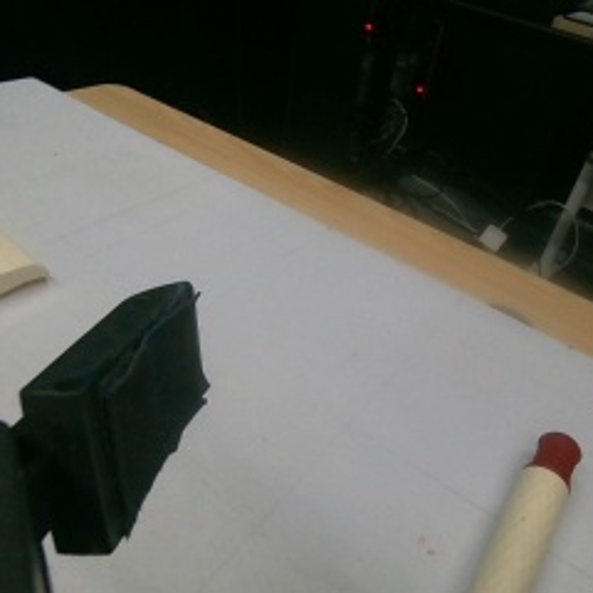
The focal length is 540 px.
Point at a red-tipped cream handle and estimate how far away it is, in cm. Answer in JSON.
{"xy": [529, 512], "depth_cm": 23.3}
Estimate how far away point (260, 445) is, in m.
0.263
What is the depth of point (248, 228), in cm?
41.0
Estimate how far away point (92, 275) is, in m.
0.340
